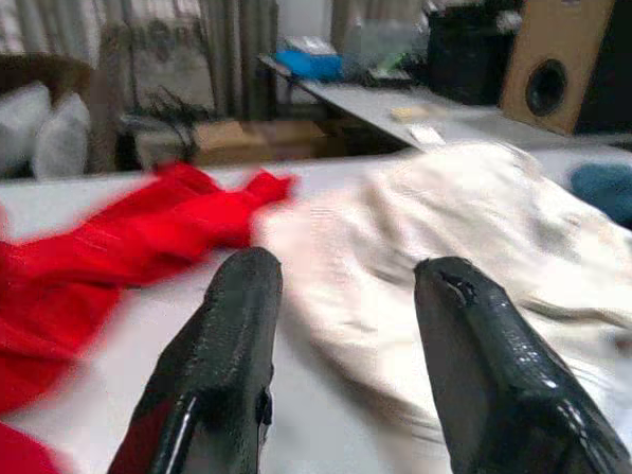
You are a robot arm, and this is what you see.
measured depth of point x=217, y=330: 6.7 cm
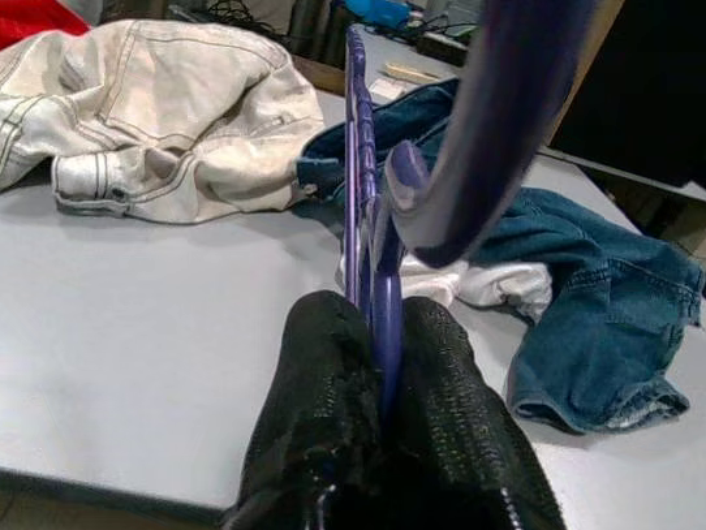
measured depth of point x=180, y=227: 39.4 cm
